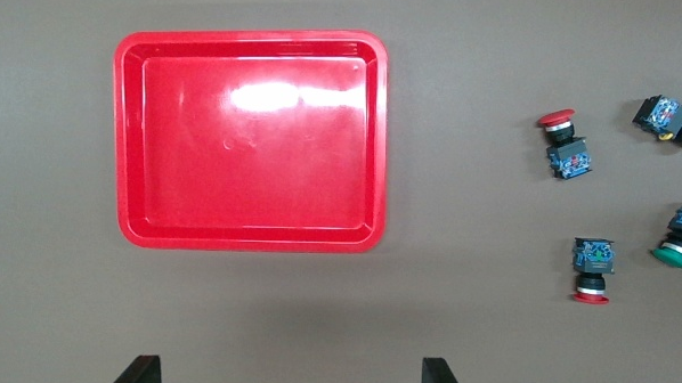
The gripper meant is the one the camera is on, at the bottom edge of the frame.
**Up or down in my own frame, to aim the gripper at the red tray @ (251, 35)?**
Up

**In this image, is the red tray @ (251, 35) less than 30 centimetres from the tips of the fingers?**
No

